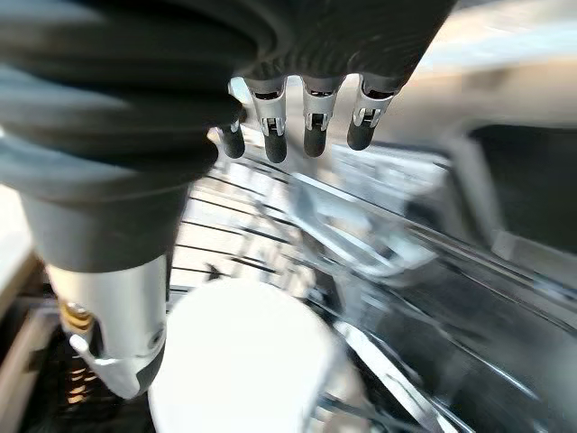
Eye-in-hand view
Is the distance from the camera to the spot at (147,379) greater than the distance to the spot at (231,106)? Answer: yes
distance camera the spot at (132,106)
I need it in cm. A rough figure will do. Answer: That's 5 centimetres.
What's the camera depth reading for the spot at (75,56) (cm)? A rough figure will do. Answer: Around 4 centimetres.
What's the z-distance of the spot at (151,280) from the camera (cm)? A rough figure will do. Answer: It's roughly 7 centimetres from the lens.
Estimate the camera's range to the spot at (155,270). I need it in cm. A rough figure will do. Answer: Close to 7 centimetres.
Between the spot at (155,270) and the spot at (75,56), what's the distance (cm)? A rough figure will do. Answer: Best guess: 4 centimetres.
The spot at (147,379) and the spot at (516,172): distance (cm)? A rough figure will do. Answer: It comes to 31 centimetres.
Distance of the spot at (132,106) relative to the spot at (151,280) (cm)? A rough figure will do. Answer: It comes to 4 centimetres.
